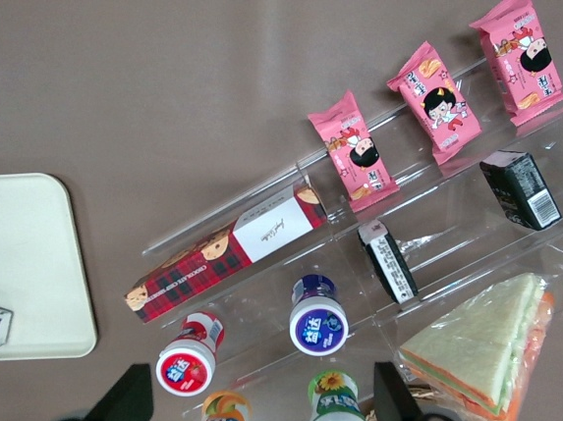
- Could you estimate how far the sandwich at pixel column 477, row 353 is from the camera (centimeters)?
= 30.3
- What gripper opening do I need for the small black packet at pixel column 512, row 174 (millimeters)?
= 46
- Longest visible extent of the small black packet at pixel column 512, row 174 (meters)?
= 0.082
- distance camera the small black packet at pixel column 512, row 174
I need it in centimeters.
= 33.7
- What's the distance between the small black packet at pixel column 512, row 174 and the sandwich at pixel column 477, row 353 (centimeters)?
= 16.2
